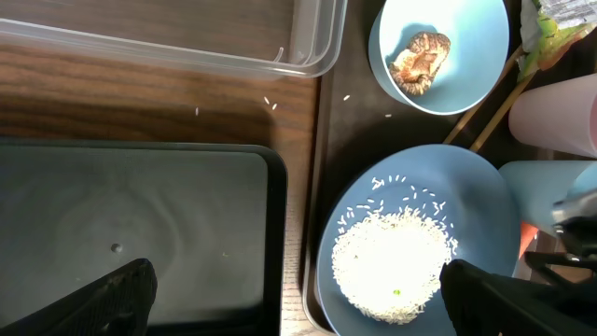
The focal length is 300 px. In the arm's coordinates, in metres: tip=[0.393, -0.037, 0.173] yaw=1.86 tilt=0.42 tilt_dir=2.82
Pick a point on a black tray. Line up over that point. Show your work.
Black tray: pixel (181, 201)
Where the gripper would land: (249, 183)
Error right in the image ≈ -0.057 m
Error up in the image ≈ -0.014 m
Image right, in the arm's axes = (cos(yaw), sin(yaw)) = (cos(1.86), sin(1.86)) = (-0.285, 0.958)
Image up, in the arm's axes = (-sin(yaw), cos(yaw)) = (-0.958, -0.285)
Move = error right × image right + error up × image up = -0.057 × (-0.285, 0.958) + (-0.014) × (-0.958, -0.285) = (0.030, -0.051) m
New position = tip + move = (0.393, -0.037) + (0.030, -0.051) = (0.423, -0.088) m
Distance to move = √(0.030² + (-0.051)²) = 0.059 m
Lined up before moving (within 0.02 m)? 0.059 ≥ 0.02, so no
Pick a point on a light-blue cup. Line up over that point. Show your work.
Light-blue cup: pixel (544, 182)
Where the gripper would land: (249, 183)
Error right in the image ≈ 0.252 m
Error up in the image ≈ 0.004 m
Image right, in the arm's axes = (cos(yaw), sin(yaw)) = (cos(1.86), sin(1.86)) = (-0.285, 0.958)
Image up, in the arm's axes = (-sin(yaw), cos(yaw)) = (-0.958, -0.285)
Move = error right × image right + error up × image up = 0.252 × (-0.285, 0.958) + 0.004 × (-0.958, -0.285) = (-0.076, 0.240) m
New position = tip + move = (0.393, -0.037) + (-0.076, 0.240) = (0.317, 0.203) m
Distance to move = √((-0.076)² + 0.240²) = 0.252 m
Lined up before moving (within 0.02 m)? 0.252 ≥ 0.02, so no
